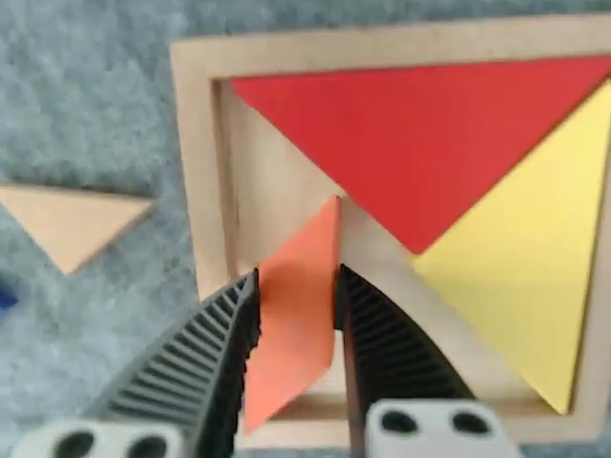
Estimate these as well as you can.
### So how far away from us is the tray at (197, 162) in this picture? A rough figure will do. Tell me briefly.
Roughly 12 cm.

### How much distance separates the camera from the spot at (571, 264)? A rough figure will do. Tell me briefly.
Maybe 13 cm.

### What is the distance between the camera and the red triangle at (419, 134)? A rough figure will do. Tell me briefly.
Close to 12 cm.

### More than 5 cm between the camera and the spot at (364, 37)? True or false?
true

### How far into the scene is the spot at (388, 181), counting from the camera? A rough figure will do. Tell me briefly.
12 cm or so.

### Estimate the camera's range to the spot at (488, 196). A rough figure will do. Tell me briefly.
Maybe 12 cm.

### Camera distance of the spot at (211, 285)? A rough figure will do. Tell me briefly.
I'd say 13 cm.

